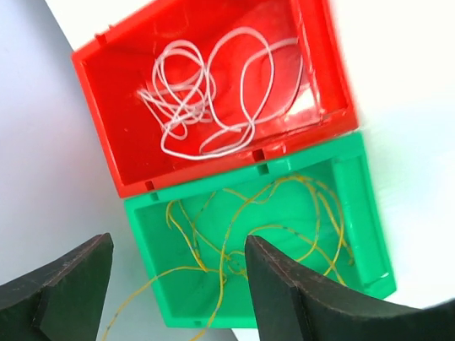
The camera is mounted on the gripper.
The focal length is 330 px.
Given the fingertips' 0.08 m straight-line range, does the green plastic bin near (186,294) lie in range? no
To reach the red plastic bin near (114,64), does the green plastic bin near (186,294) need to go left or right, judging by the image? left
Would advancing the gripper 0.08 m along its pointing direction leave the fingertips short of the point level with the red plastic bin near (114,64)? yes
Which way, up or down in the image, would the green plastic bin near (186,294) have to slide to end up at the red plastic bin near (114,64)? up
